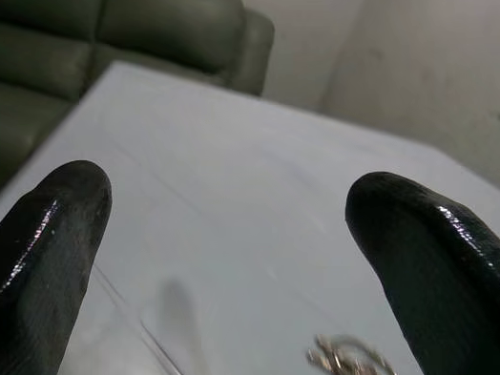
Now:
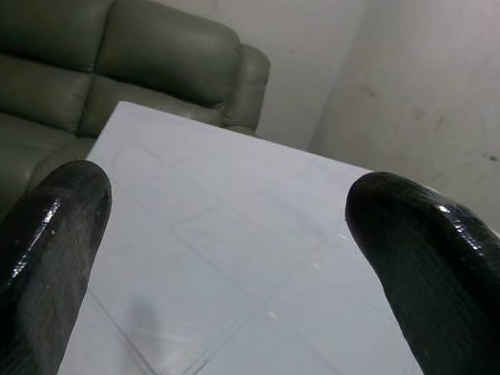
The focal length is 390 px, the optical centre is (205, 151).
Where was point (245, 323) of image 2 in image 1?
[220, 258]
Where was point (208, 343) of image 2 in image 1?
[178, 273]
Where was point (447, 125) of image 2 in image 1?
[455, 84]
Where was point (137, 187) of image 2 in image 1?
[124, 138]
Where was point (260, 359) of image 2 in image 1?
[230, 289]
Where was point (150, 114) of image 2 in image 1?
[145, 74]
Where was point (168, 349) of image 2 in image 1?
[136, 277]
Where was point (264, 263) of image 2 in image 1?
[248, 208]
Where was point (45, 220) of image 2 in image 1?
on the gripper
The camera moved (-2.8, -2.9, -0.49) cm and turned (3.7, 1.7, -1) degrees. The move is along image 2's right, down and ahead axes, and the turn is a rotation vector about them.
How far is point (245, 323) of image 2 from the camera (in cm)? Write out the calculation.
Match in image 1: (220, 258)
Lens distortion: small
Corrected for the turn = (220, 258) rotated by (-3.7, -1.7, 1) degrees = (206, 286)
Disparity in x = 206 − 245 = -39 px
Pixels from centre = 206 − 205 = 1 px
Depth = (focal length × move right − pixels from centre × move ahead) ÷ disparity = (390 × (-2.8) − 1 × (-0.49)) ÷ (-39) = (-1092 − (-0.49)) ÷ (-39) = -1091.51 ÷ (-39) = 28.0 cm
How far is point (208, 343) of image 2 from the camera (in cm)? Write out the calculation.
Match in image 1: (178, 273)
Lens distortion: small
Corrected for the turn = (178, 273) rotated by (-3.7, -1.7, 1) degrees = (163, 301)
Disparity in x = 163 − 208 = -45 px
Pixels from centre = 163 − 205 = -42 px
Depth = (focal length × move right − pixels from centre × move ahead) ÷ disparity = (390 × (-2.8) − (-42) × (-0.49)) ÷ (-45) = (-1092 − 20.58) ÷ (-45) = -1112.58 ÷ (-45) = 24.7 cm
